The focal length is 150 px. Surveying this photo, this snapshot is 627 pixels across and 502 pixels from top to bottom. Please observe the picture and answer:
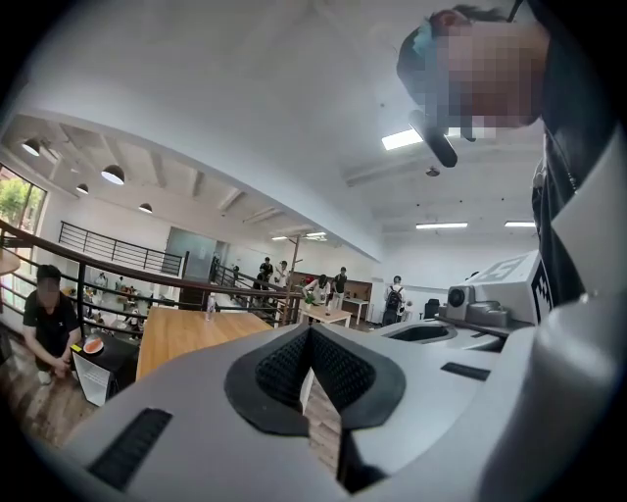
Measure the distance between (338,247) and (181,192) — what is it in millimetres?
6205

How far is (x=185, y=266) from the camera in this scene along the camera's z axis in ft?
14.447

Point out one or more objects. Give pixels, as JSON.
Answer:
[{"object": "dark low stand", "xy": [122, 352]}]

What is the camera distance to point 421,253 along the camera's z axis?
12.180ft

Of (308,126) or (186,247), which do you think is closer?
(308,126)

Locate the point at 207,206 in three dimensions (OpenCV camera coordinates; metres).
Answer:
(-3.993, -1.721, 4.951)

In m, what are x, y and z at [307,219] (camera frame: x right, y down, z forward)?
(-0.044, -0.446, 2.060)

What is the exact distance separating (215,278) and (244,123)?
5.596 metres

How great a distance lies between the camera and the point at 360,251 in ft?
10.867

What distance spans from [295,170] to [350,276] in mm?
3891

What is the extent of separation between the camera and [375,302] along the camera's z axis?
415.3 centimetres

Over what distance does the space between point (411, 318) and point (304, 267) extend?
417.2cm

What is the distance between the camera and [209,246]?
5.488 metres

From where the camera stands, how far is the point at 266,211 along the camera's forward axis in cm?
481.3

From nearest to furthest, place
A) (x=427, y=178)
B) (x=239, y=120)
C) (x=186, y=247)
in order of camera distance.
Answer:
(x=239, y=120)
(x=427, y=178)
(x=186, y=247)

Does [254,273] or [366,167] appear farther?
[254,273]

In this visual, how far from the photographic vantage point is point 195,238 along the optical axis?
509.0 centimetres

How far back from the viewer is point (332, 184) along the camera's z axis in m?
2.473
